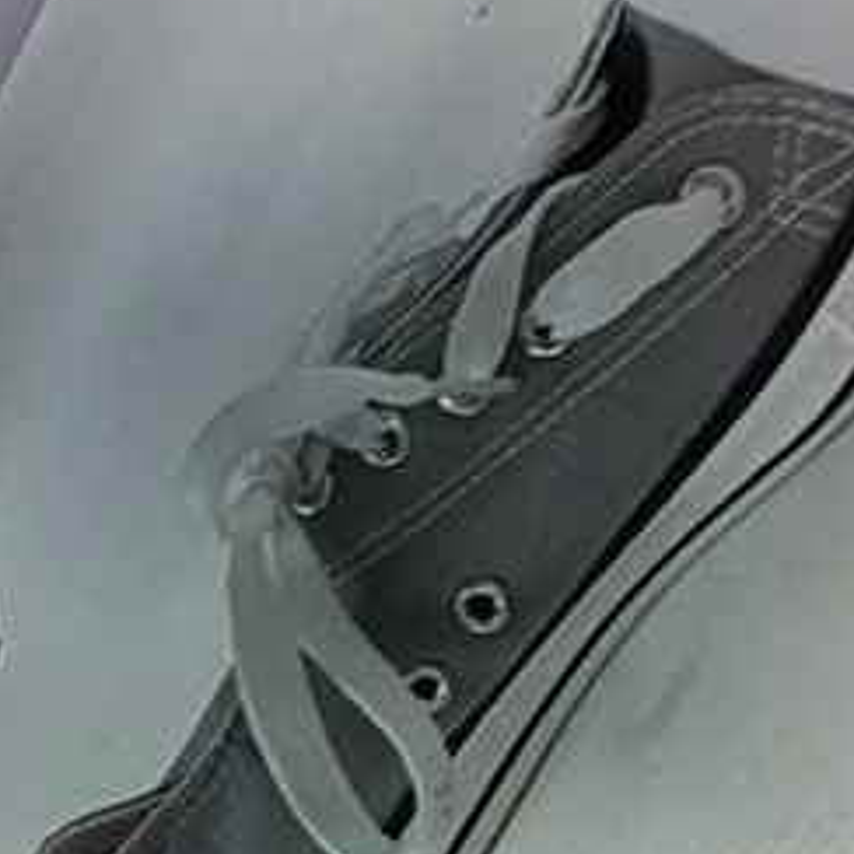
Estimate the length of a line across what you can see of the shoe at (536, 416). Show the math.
Actual size ≈ 7.5 cm
Endpoints: (362, 271), (698, 551)
Apparent size = √((698 − 362)² + (551 − 271)²) = 437 px
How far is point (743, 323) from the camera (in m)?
0.174
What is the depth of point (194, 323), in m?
0.359
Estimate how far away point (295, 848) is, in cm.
21.1
